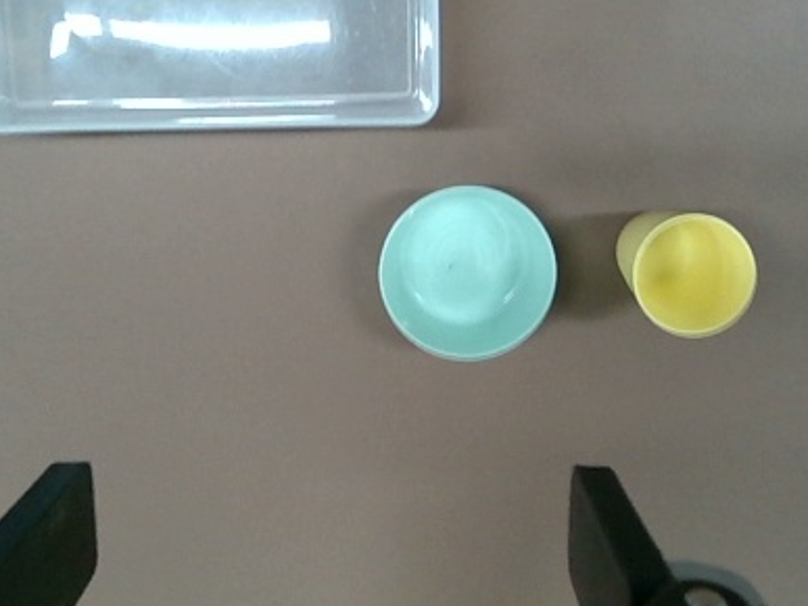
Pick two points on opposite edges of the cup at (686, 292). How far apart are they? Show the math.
Physical span: about 8.1 cm
Opposite edges: (686, 214), (686, 337)
Apparent span = 337 - 214 = 123 px
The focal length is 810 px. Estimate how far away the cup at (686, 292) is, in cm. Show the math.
Distance from the camera = focal length * physical span / apparent span = 810 * 8.1 / 123 = 53.3 cm
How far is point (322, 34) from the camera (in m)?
0.571
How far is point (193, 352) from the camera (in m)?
0.601
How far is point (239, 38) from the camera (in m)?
0.573
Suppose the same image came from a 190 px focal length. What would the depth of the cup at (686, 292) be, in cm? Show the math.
Distance from the camera = focal length * physical span / apparent span = 190 * 8.1 / 123 = 12.5 cm
